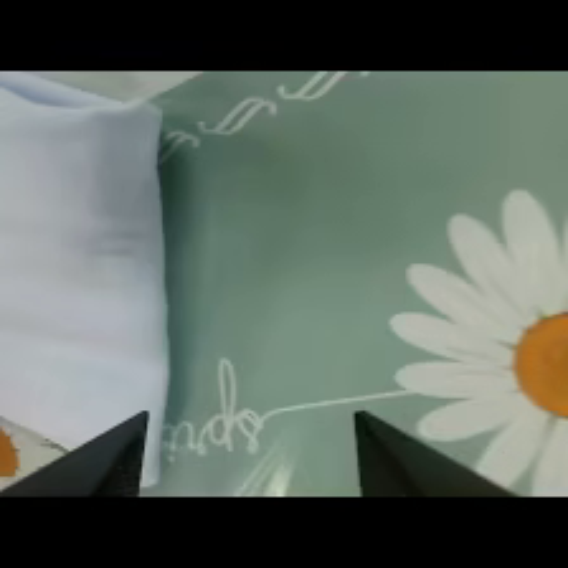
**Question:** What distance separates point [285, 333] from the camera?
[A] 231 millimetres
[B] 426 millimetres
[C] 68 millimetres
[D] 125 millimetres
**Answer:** A

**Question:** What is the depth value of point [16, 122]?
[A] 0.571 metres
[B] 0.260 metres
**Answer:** B

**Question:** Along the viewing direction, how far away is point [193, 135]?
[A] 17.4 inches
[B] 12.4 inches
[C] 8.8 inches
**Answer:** C

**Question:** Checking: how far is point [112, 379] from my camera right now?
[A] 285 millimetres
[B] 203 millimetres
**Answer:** A

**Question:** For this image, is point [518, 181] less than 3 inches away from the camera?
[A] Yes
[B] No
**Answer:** B

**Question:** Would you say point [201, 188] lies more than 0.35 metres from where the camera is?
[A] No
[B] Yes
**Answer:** A

